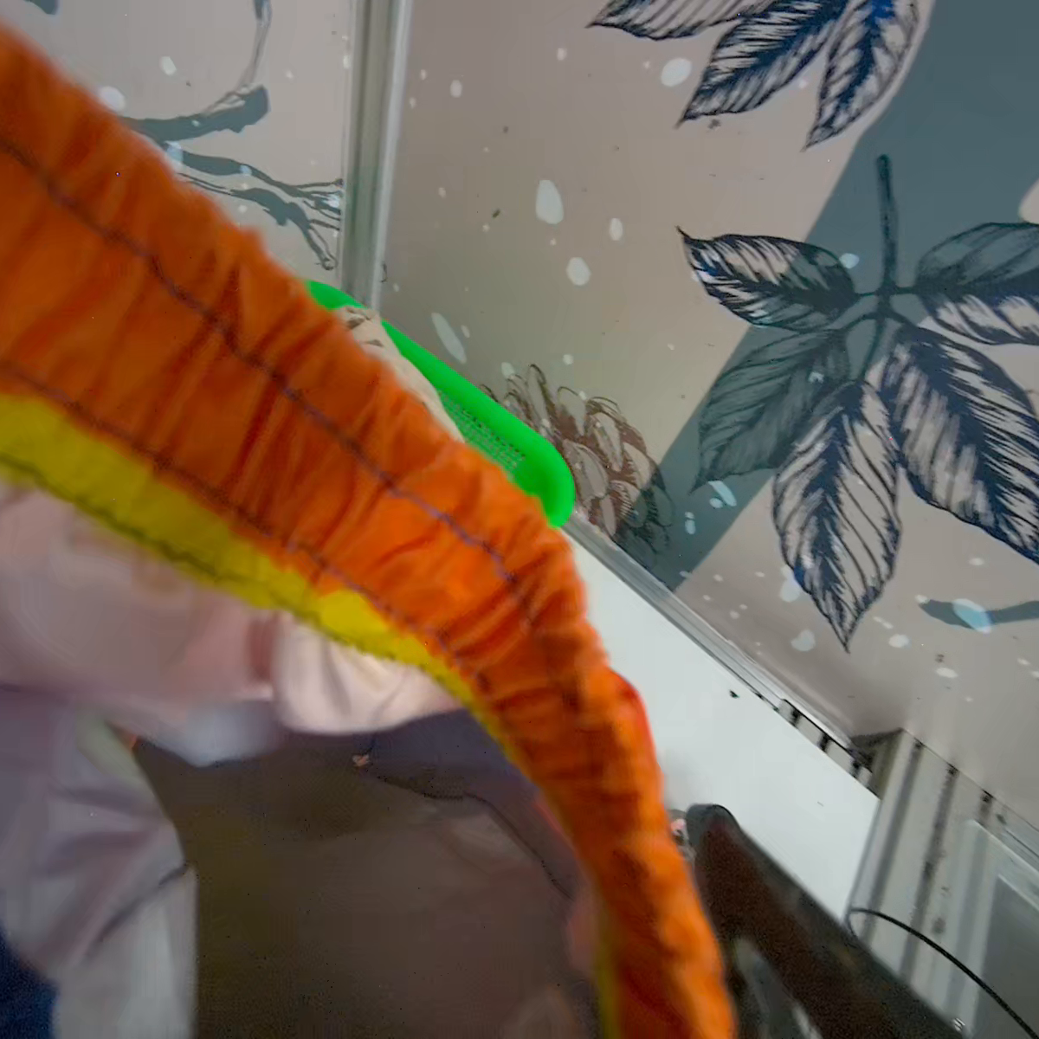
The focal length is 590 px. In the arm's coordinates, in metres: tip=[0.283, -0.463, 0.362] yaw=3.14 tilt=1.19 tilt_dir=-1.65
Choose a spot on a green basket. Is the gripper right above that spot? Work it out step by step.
Green basket: pixel (553, 481)
Where the gripper would land: (318, 1003)
Gap right in the picture: about 0.159 m
Gap up in the picture: about 0.326 m
Picture right, in the arm's axes = (cos(yaw), sin(yaw)) = (cos(3.14), sin(3.14)) = (-1.000, 0.002)
Picture up, in the arm's axes = (-sin(yaw), cos(yaw)) = (-0.002, -1.000)
Move = gap right * picture right + gap up * picture up = 0.159 * (-1.000, 0.002) + 0.326 * (-0.002, -1.000) = (-0.160, -0.326) m
New position = tip + move = (0.283, -0.463) + (-0.160, -0.326) = (0.123, -0.789) m
Length of the move = sqrt((-0.160)^2 + (-0.326)^2) = 0.363 m
Lined up (within 0.02 m)? 0.363 >= 0.02, so no
